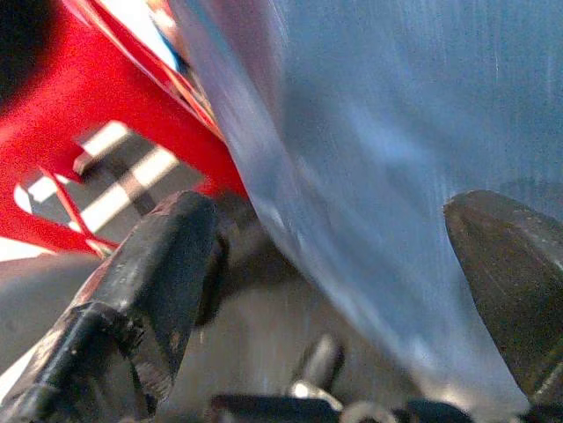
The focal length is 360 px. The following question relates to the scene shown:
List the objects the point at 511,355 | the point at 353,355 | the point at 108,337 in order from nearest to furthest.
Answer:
the point at 108,337 → the point at 511,355 → the point at 353,355

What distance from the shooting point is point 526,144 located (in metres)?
0.097

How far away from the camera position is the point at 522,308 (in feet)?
0.234

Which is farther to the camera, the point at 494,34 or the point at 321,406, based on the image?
the point at 494,34

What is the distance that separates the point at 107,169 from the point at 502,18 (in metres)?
0.946

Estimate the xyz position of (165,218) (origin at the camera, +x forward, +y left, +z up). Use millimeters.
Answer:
(75, 24, -2)

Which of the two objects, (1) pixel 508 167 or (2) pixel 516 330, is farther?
(1) pixel 508 167

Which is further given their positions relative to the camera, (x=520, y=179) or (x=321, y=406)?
(x=520, y=179)

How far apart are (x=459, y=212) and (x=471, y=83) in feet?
0.110

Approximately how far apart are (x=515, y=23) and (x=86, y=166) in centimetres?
98.5

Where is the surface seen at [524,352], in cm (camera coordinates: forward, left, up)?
(7.2, -4.9, -2.9)

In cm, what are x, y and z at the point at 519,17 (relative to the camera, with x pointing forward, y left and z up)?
(7.7, -5.1, 4.1)

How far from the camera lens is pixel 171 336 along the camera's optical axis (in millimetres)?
69

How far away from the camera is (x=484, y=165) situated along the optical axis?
0.109 metres

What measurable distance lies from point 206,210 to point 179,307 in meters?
0.027

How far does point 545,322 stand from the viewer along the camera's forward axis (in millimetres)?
66

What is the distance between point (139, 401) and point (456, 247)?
0.084m

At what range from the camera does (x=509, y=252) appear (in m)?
0.074

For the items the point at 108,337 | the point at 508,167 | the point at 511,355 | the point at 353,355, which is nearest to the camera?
the point at 108,337

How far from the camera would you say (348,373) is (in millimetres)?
607

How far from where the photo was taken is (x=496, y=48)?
3.28 inches

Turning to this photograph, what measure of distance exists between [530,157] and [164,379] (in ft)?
0.355

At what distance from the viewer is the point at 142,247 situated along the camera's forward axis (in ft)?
0.218
